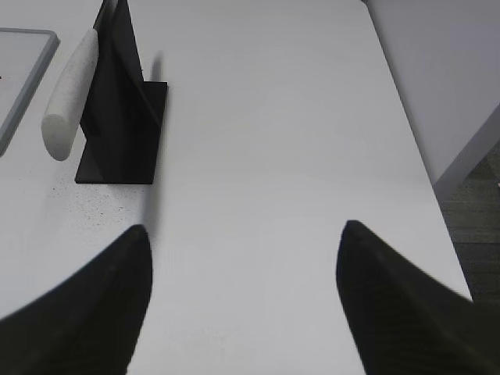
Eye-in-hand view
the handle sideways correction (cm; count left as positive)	11.9
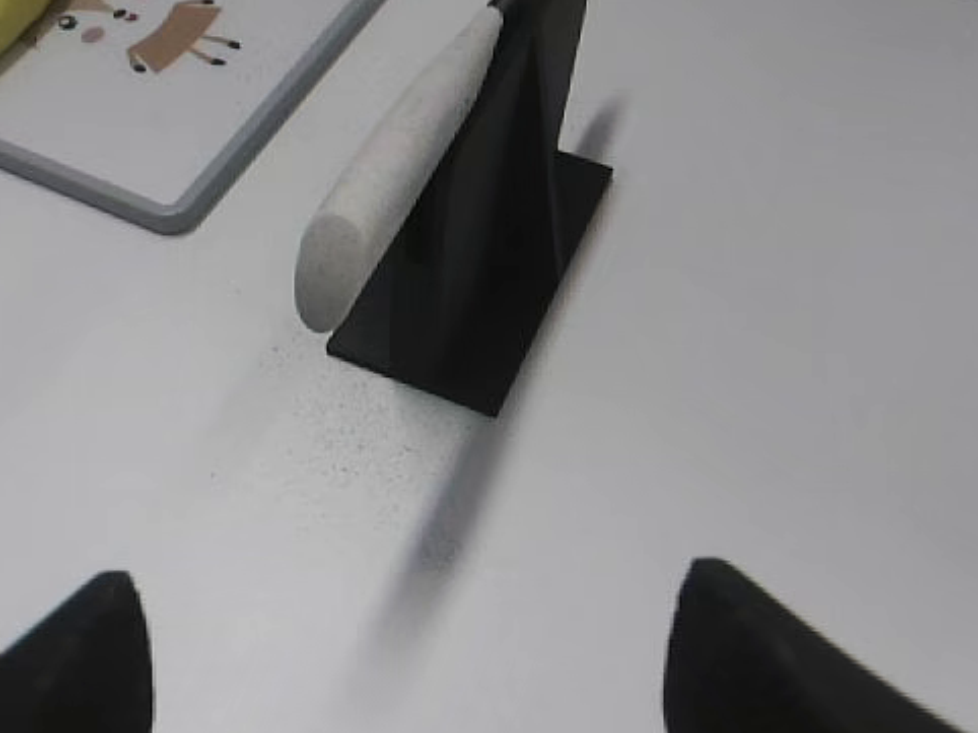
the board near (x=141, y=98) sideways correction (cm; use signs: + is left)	12.6
